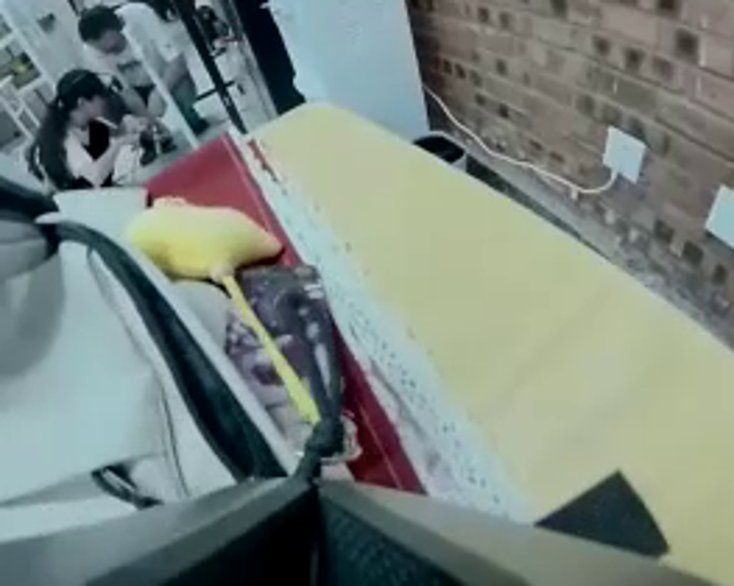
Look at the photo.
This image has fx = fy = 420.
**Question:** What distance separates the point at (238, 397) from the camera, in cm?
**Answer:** Maybe 13.8 centimetres.

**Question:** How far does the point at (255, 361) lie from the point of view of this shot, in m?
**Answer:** The point at (255, 361) sits about 0.151 metres away.

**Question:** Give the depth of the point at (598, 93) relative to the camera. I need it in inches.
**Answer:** Approximately 28.8 inches.

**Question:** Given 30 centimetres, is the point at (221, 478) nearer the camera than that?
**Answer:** Yes.

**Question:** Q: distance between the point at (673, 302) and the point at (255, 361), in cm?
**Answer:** Best guess: 97.5 centimetres.

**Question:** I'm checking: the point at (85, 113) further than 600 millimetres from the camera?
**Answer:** Yes.

